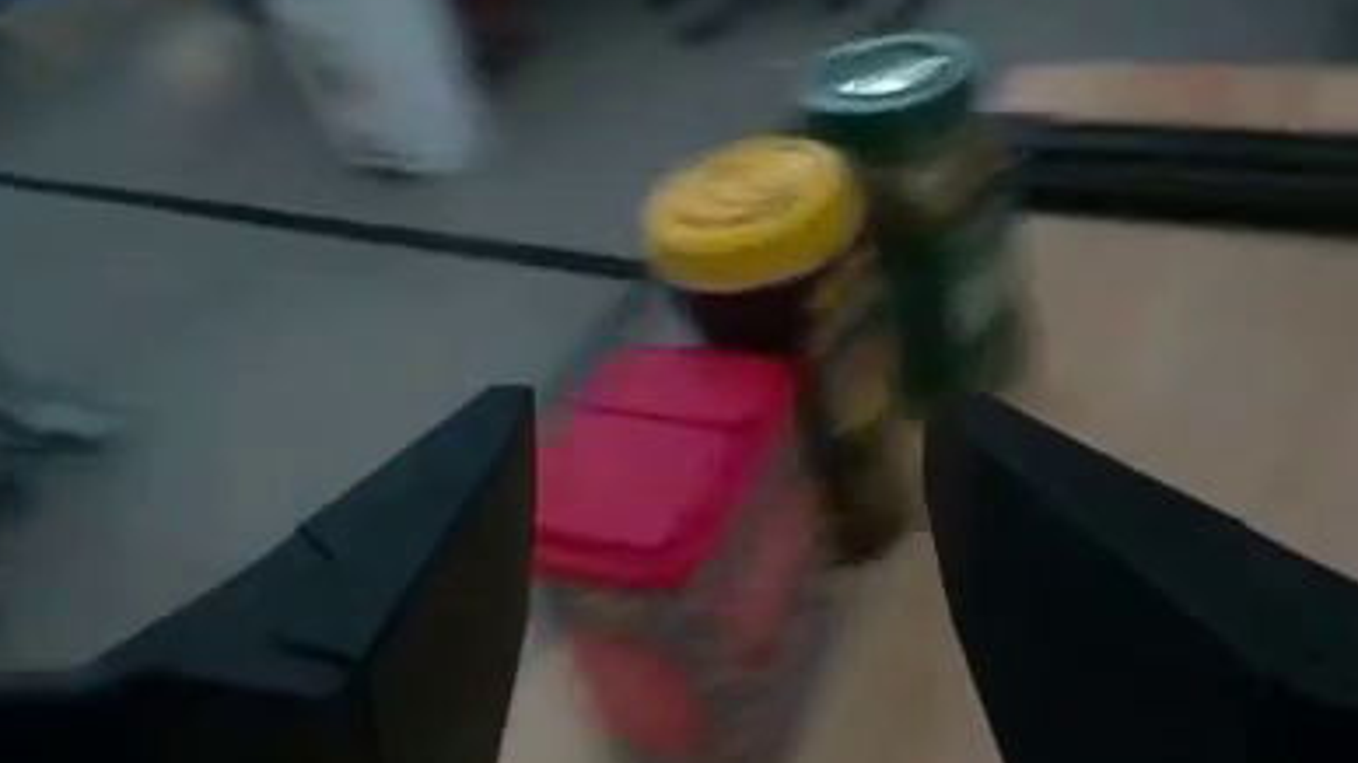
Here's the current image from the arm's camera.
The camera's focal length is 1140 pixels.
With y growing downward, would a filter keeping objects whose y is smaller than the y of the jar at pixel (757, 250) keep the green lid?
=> Yes
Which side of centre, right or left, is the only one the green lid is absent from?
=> Left
